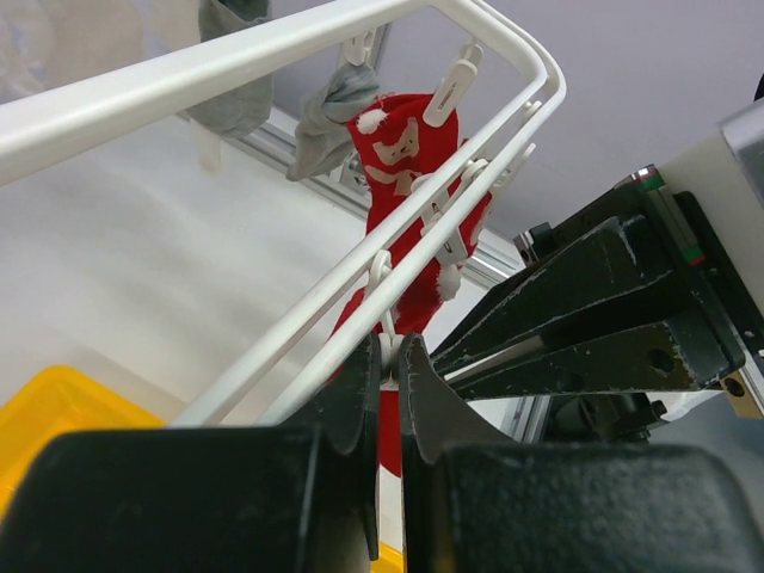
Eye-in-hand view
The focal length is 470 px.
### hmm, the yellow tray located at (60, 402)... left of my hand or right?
Left.

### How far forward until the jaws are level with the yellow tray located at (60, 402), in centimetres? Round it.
About 11 cm.

